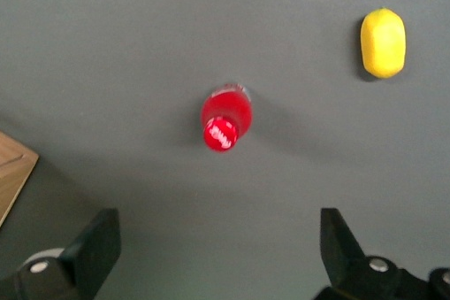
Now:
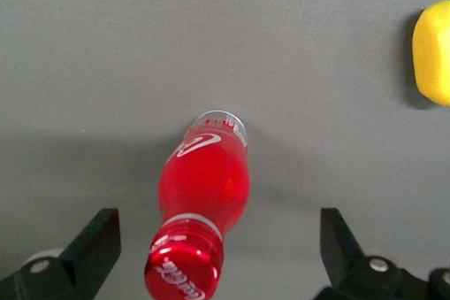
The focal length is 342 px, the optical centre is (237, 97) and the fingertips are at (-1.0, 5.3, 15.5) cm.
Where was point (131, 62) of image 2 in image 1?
[174, 48]
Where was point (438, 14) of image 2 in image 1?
[372, 18]
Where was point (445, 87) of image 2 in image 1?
[377, 65]
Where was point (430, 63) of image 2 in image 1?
[368, 49]
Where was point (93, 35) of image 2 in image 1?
[150, 30]
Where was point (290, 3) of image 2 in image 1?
[280, 10]
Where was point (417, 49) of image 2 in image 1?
[363, 40]
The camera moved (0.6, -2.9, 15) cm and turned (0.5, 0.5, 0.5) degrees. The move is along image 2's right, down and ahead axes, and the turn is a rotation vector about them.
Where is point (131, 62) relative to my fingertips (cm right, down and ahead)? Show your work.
Match in image 1: (174, 48)
Lens distortion: small
Without the rotation = (174, 48) rotated by (-0.5, -0.5, -0.5) degrees = (171, 52)
Parallax in x = 171 - 131 = 40 px
Pixels from centre = 171 - 237 = -66 px
Depth = (focal length * move right - pixels from centre * move ahead) / parallax = (342 * 0.6 - (-66) * 15) / 40 = (205.2 - (-990)) / 40 = 1195.2 / 40 = 29.9 cm
Right of the camera = (x - centre x) * depth / focal length = (131 - 237) * 29.9 / 342 = -9.3 cm
Down from the camera = (y - centre y) * depth / focal length = (62 - 97) * 29.9 / 342 = -3.1 cm
From the fingertips = (right, down, depth) - fingertips = (-9.3, -3.1, 29.9) - (-1.0, 5.3, 15.5) = (-8.3, -8.4, 14.4) cm
Between the fingers? no
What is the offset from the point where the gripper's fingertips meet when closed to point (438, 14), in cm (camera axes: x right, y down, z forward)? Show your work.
Match in image 1: (372, 18)
Lens distortion: small
Without the rotation = (372, 18) rotated by (-0.5, -0.5, -0.5) degrees = (368, 20)
Parallax in x = 368 - 438 = -70 px
Pixels from centre = 368 - 237 = 131 px
Depth = (focal length * move right - pixels from centre * move ahead) / parallax = (342 * 0.6 - 131 * 15) / (-70) = (205.2 - 1965) / (-70) = -1759.8 / (-70) = 25.1 cm
Right of the camera ~ 14.9 cm
Down from the camera ~ -6.2 cm
From the fingertips = (right, down, depth) - fingertips = (14.9, -6.2, 25.1) - (-1.0, 5.3, 15.5) = (15.9, -11.5, 9.6) cm
Between the fingers? no
